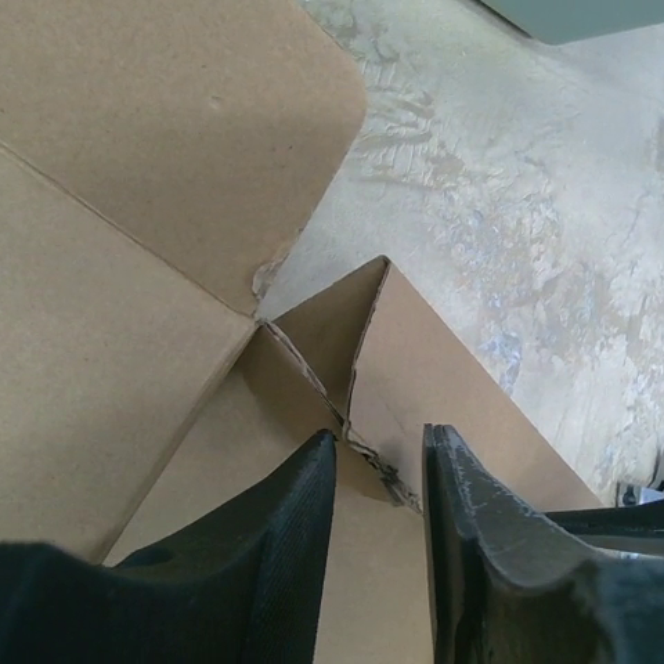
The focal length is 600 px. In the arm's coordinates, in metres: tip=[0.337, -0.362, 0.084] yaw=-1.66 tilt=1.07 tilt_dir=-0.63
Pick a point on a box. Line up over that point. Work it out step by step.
Box: pixel (85, 148)
Going straight down, the gripper lands at: (374, 432)
Offset right in the picture ≈ -0.066 m
Offset up in the picture ≈ 0.059 m
Picture right, in the arm's axes = (cos(yaw), sin(yaw)) = (cos(-1.66), sin(-1.66)) = (-0.089, -0.996)
Picture up, in the arm's axes = (-sin(yaw), cos(yaw)) = (0.996, -0.089)
Move = offset right · picture right + offset up · picture up = -0.066 · (-0.089, -0.996) + 0.059 · (0.996, -0.089) = (0.065, 0.060) m
Goal = tip + move = (0.337, -0.362) + (0.065, 0.060) = (0.402, -0.302) m
Distance to move = √(0.065² + 0.060²) = 0.088 m
Lined up before the move (within 0.02 m)? 0.088 ≥ 0.02, so no
